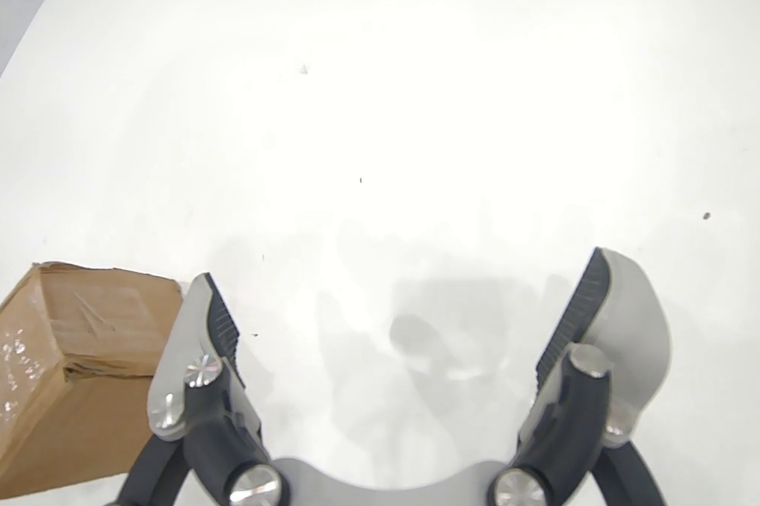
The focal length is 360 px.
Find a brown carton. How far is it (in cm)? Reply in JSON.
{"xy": [55, 375], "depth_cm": 13.9}
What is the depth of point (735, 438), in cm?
13.2
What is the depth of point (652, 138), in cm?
17.2
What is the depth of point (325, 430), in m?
0.184
